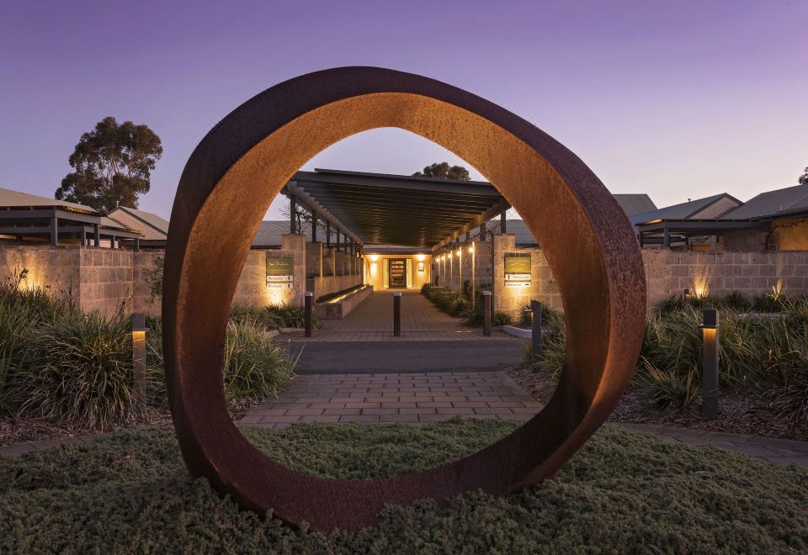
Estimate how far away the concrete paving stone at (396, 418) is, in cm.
500.6
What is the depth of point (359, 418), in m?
5.004
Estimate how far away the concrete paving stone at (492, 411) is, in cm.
527.3
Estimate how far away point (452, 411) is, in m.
5.266
